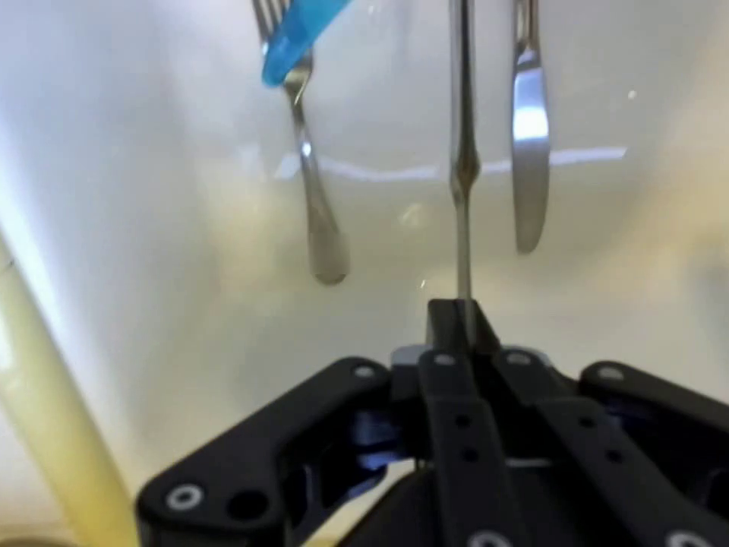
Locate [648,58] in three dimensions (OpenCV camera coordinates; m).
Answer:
(0.164, -0.124, 0.328)

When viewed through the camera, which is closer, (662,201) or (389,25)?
(389,25)

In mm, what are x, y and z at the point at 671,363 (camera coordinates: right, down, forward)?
(195, 57, 361)

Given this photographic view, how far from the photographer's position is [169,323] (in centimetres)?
32.2

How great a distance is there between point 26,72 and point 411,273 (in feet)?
0.879

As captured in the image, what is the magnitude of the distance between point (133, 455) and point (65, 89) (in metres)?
0.182

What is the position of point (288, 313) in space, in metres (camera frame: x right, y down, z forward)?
(-0.055, 0.028, 0.395)

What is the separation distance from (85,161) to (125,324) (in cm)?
8.2

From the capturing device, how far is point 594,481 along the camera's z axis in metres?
0.084

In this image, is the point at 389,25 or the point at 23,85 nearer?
the point at 23,85

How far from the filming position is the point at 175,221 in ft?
1.097

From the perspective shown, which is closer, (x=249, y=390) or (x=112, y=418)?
(x=112, y=418)

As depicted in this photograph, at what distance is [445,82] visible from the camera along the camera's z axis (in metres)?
0.332

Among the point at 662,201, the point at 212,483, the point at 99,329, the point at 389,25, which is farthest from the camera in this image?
the point at 662,201

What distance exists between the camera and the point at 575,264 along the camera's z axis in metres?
0.400

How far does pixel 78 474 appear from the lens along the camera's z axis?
0.268 metres

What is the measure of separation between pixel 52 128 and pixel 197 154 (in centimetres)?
13.2

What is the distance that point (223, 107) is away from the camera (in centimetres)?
33.8

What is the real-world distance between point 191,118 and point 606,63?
0.248m

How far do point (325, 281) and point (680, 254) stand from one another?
9.86 inches

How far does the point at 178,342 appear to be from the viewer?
330 millimetres

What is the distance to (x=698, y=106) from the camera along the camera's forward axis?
0.343 metres

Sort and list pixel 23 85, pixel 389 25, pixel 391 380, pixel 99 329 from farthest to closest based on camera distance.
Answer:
pixel 389 25 → pixel 99 329 → pixel 23 85 → pixel 391 380
